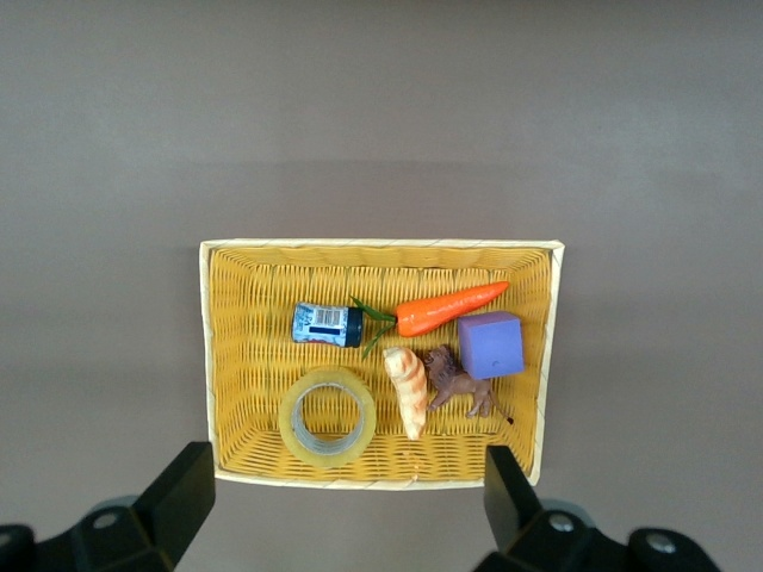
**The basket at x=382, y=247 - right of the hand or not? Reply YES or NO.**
YES

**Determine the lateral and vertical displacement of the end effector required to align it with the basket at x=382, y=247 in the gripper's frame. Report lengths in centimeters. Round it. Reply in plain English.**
Aligning the claw with the basket at x=382, y=247 in gripper coordinates takes 1 centimeter right and 6 centimeters up.

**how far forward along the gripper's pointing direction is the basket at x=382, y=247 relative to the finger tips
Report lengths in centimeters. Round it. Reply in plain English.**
The along-axis distance from the fingertips to the basket at x=382, y=247 works out to 33 centimeters.

